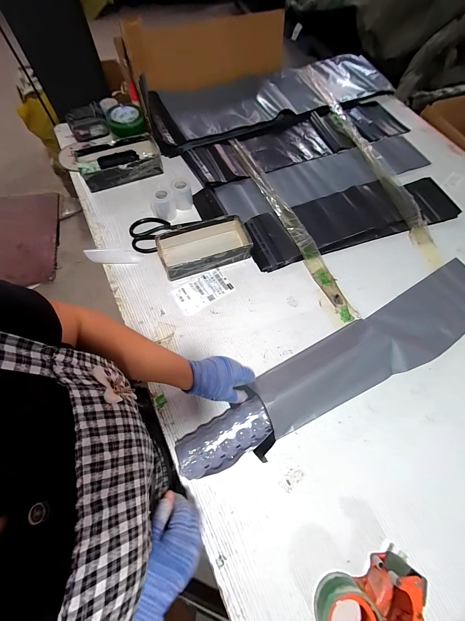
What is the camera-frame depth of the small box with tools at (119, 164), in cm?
72.4
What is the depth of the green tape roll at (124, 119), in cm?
73.0
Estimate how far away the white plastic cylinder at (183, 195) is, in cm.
67.5
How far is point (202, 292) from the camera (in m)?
0.591
